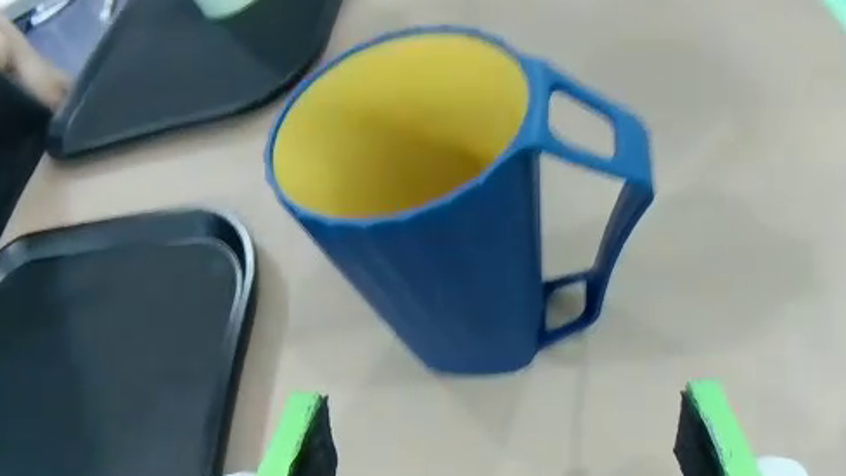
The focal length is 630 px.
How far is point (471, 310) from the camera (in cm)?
19.2
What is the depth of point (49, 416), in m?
0.26
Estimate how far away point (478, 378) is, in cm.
24.3
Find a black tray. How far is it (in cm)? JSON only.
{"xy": [170, 70], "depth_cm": 43.1}
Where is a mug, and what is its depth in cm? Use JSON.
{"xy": [400, 156], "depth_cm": 22.0}
